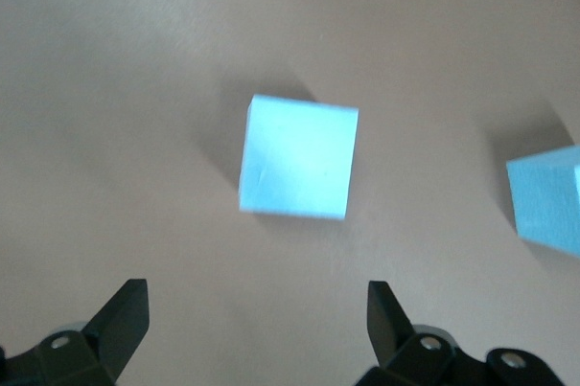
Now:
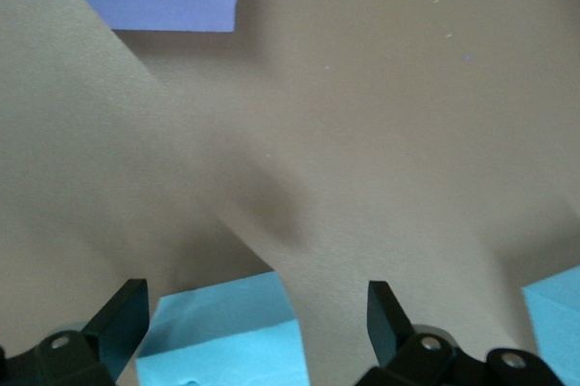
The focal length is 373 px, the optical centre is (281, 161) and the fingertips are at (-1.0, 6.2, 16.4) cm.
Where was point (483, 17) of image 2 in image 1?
out of view
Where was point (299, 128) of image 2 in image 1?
[344, 21]
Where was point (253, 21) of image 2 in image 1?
out of view
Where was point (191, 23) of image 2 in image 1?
out of view
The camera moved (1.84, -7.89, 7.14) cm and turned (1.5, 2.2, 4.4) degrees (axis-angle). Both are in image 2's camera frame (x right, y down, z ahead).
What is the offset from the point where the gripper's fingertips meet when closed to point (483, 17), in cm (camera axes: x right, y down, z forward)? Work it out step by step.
Match in image 1: out of view, so can't triangulate
Depth by eye ≈ 21.0 cm
Right of the camera ≈ 11.5 cm
Down from the camera ≈ -8.2 cm
Offset = (right, down, depth) - fingertips = (11.5, -8.2, 21.0) - (-1.0, 6.2, 16.4) = (12.5, -14.4, 4.6) cm
If I closed now, would that point be between the fingertips? no
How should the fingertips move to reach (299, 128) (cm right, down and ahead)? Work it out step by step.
Match in image 1: (344, 21)
Lens distortion: small
Corrected for the turn = (344, 21) rotated by (-1.5, -2.2, -4.4) degrees = (318, 29)
Disparity in y = 29 - 128 = -99 px
Pixels from centre = 29 - 161 = -132 px
Depth = (focal length * move down - pixels from centre * move ahead) / disparity = (373 * (-7.89) - (-132) * 7.14) / (-99) = (-2942.97 - (-942.48)) / (-99) = -2000.49 / (-99) = 20.2 cm
Right of the camera = (x - centre x) * depth / focal length = (299 - 281) * 20.2 / 373 = 1.0 cm
Down from the camera = (y - centre y) * depth / focal length = (128 - 161) * 20.2 / 373 = -1.8 cm
Offset = (right, down, depth) - fingertips = (1.0, -1.8, 20.2) - (-1.0, 6.2, 16.4) = (2.0, -8.0, 3.8) cm
If I closed now, would that point be between the fingertips? no
